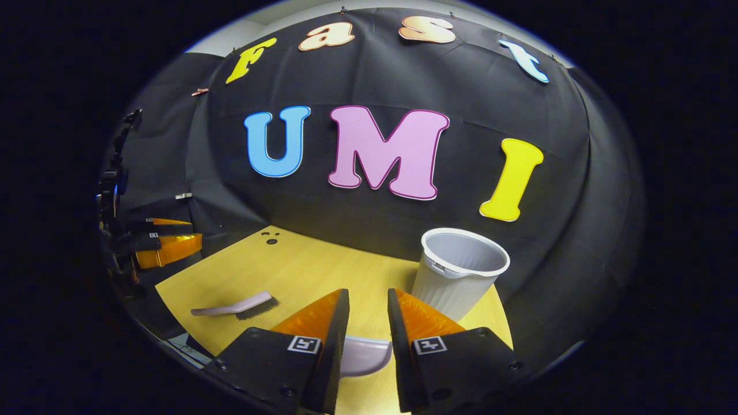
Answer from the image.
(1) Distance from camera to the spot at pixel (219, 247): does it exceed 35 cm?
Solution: yes
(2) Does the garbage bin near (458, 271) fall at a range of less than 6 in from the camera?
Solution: no
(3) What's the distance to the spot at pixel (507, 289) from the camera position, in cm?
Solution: 62.2 cm
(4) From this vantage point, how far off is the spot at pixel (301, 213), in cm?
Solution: 69.8 cm
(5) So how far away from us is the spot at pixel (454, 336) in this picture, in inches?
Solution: 2.4 in
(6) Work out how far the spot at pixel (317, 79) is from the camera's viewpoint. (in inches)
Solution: 16.0 in
